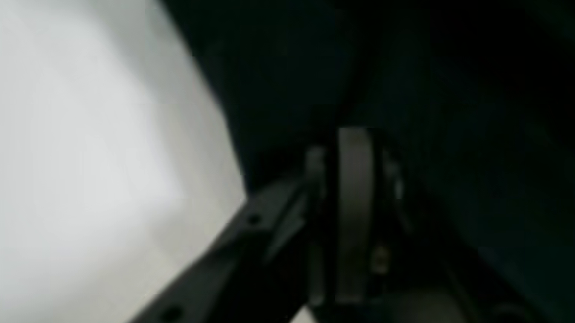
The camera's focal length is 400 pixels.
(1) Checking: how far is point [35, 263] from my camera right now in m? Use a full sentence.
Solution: The distance from the camera to point [35, 263] is 0.167 meters.
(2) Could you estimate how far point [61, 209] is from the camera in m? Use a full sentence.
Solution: Point [61, 209] lies at roughly 0.170 meters from the camera.
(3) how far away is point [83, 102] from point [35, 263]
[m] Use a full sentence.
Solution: In the real scene, point [35, 263] and point [83, 102] are separated by 0.066 meters, point to point.
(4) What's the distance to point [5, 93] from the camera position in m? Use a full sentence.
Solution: The distance between the lens and point [5, 93] is 0.184 meters.
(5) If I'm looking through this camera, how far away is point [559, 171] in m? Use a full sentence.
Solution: Point [559, 171] lies at roughly 0.133 meters from the camera.
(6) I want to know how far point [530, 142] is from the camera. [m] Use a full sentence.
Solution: From the lens, point [530, 142] is about 0.136 meters away.
